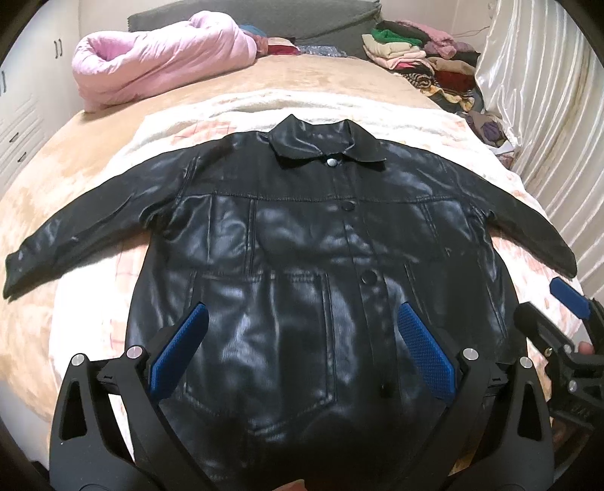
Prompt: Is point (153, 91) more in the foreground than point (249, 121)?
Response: Nope

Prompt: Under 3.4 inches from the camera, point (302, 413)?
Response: Nope

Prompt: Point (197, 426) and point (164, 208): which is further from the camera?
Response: point (164, 208)

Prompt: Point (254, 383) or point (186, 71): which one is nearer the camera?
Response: point (254, 383)

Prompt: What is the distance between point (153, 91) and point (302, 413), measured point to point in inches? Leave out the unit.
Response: 41.7

